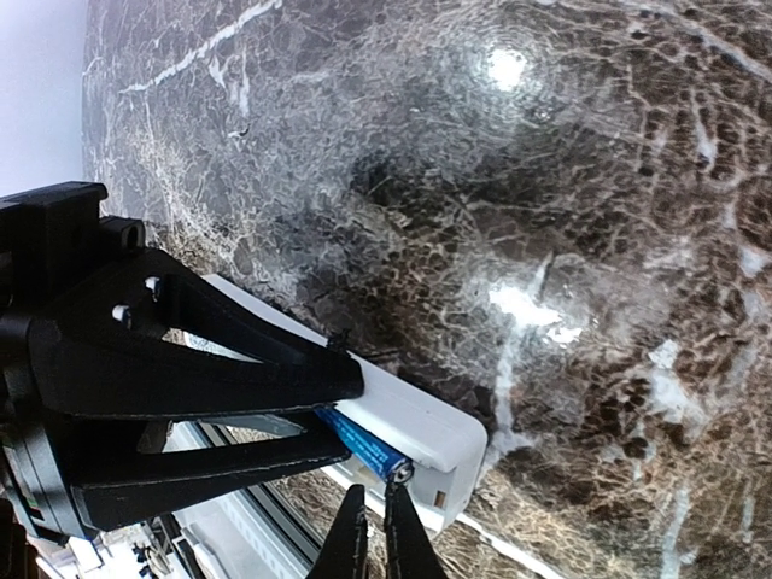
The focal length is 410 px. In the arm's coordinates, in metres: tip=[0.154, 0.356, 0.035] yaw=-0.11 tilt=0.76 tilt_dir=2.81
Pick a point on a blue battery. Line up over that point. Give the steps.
Blue battery: at (384, 461)
Spot straight below the gripper: (441, 448)
Gap right in the picture ≈ -0.003 m
Gap up in the picture ≈ 0.008 m, ignoring height (the point only appears below the landing spot because of the viewpoint)
Picture right, in the arm's axes = (cos(yaw), sin(yaw)) = (cos(-0.11), sin(-0.11)) = (0.994, -0.110)
Picture up, in the arm's axes = (-sin(yaw), cos(yaw)) = (0.110, 0.994)
Move = gap right × picture right + gap up × picture up = -0.003 × (0.994, -0.110) + 0.008 × (0.110, 0.994) = (-0.002, 0.008) m
Goal = tip + move = (0.154, 0.356) + (-0.002, 0.008) = (0.152, 0.364) m
Length of the move = √((-0.002)² + 0.008²) = 0.008 m
Lined up to begin with (within 0.02 m)? 0.008 < 0.02, so yes
